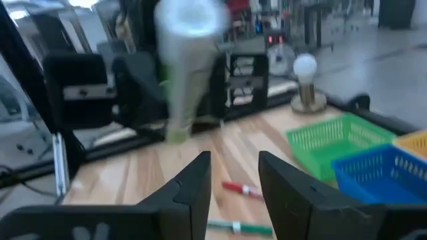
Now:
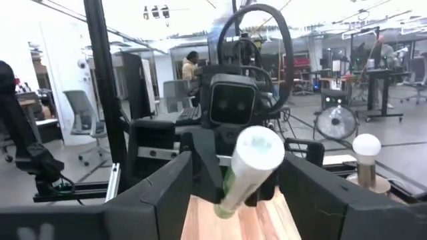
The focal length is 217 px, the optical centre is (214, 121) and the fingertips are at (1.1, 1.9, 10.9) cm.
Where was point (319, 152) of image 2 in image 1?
[265, 63]
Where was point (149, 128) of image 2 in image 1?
[69, 60]
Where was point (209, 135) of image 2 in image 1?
[144, 58]
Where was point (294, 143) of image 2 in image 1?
[241, 56]
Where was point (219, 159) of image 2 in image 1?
[160, 82]
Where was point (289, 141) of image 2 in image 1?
[236, 56]
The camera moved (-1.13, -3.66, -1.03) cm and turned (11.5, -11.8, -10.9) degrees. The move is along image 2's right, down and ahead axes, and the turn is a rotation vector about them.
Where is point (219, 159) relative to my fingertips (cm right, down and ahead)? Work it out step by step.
Same point in image 1: (160, 82)
Lens distortion: small
With the camera's turn undone = (160, 82) rotated by (-11.5, 11.8, 10.9) degrees = (210, 121)
Shift in y = 121 - 159 = -38 px
Pixels from centre = 121 - 121 = 0 px
Depth = (focal length * move down - pixels from centre * move ahead) / shift = (217 * (-3.66) - 0 * (-1.03)) / (-38) = (-794.22 - 0) / (-38) = -794.22 / (-38) = 20.9 cm
Right of the camera = (x - centre x) * depth / focal length = (219 - 214) * 20.9 / 217 = 0.5 cm
Down from the camera = (y - centre y) * depth / focal length = (159 - 121) * 20.9 / 217 = 3.7 cm
Offset = (right, down, depth) - fingertips = (0.5, 3.7, 20.9) - (1.1, 1.9, 10.9) = (-0.6, 1.8, 10.0) cm
Between the fingers? no
